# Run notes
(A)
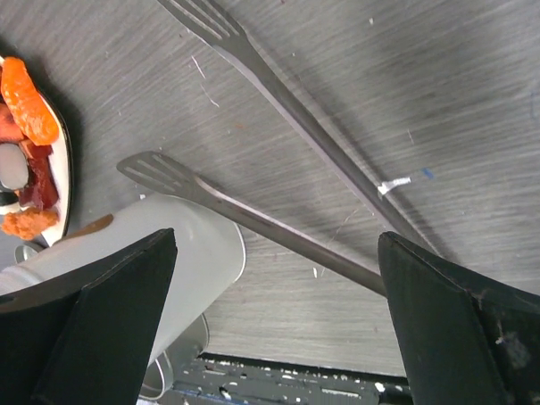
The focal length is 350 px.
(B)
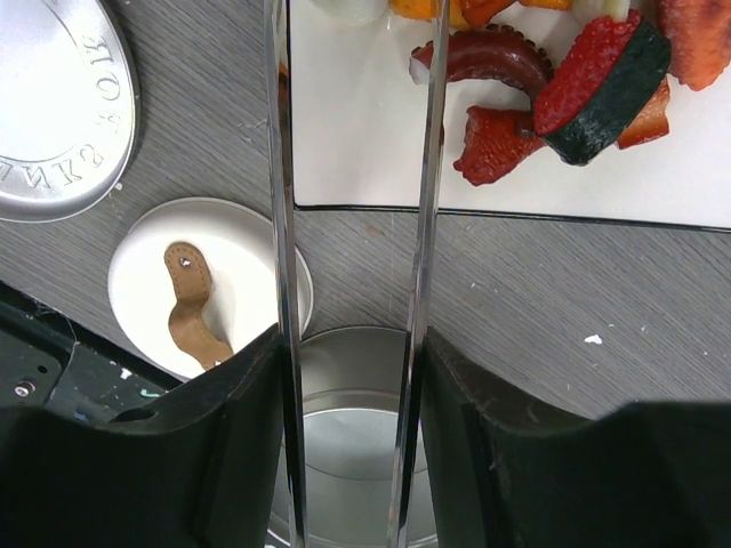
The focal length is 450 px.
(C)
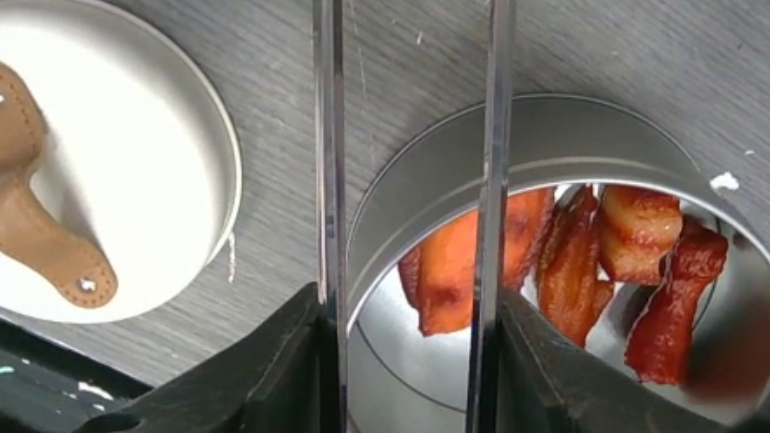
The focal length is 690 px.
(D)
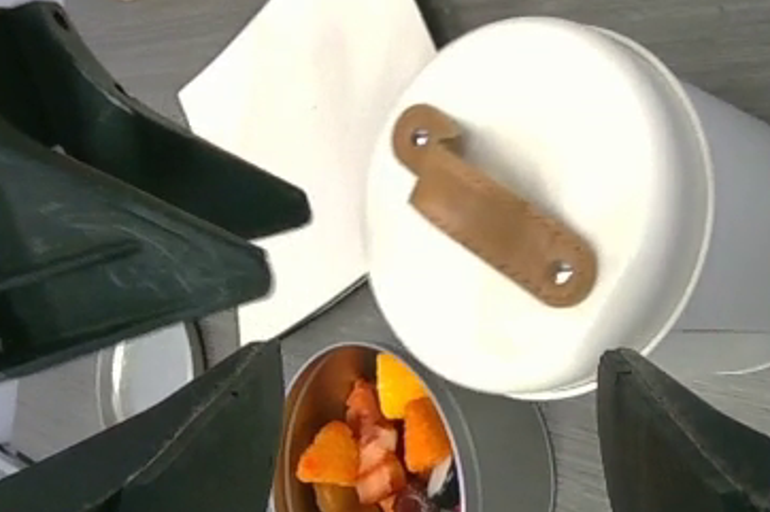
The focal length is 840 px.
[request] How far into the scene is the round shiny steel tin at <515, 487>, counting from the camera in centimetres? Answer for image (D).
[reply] Close to 37.2 cm.
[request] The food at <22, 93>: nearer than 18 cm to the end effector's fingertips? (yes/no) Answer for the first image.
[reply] no
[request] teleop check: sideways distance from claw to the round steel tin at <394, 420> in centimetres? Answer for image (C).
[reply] It's 0.7 cm to the left.
